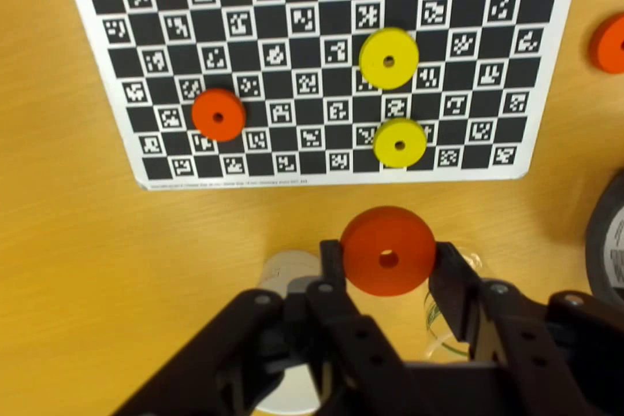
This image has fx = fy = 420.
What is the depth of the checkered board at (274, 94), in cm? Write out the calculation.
Physical size ≈ 29.9 cm
Edge pixels: (108, 94), (546, 94)
Apparent size = 546 − 108 = 438 px
Depth = focal length × physical size / apparent size = 420 × 29.9 / 438 = 28.7 cm
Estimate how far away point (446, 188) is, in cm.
33.3
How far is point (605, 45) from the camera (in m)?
0.27
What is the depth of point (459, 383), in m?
0.09
